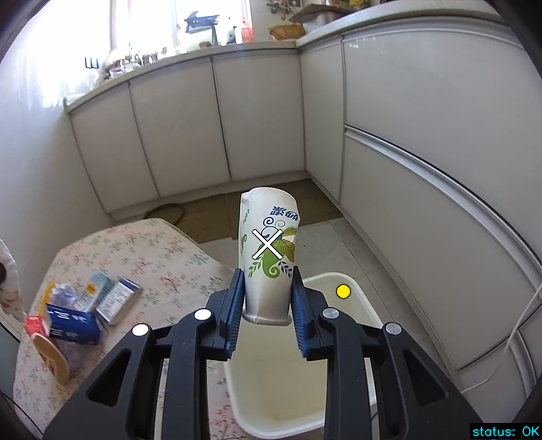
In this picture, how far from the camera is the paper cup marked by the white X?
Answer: about 10.5 cm
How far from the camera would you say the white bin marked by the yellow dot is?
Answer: about 32.2 cm
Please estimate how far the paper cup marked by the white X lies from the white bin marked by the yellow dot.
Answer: about 27.1 cm
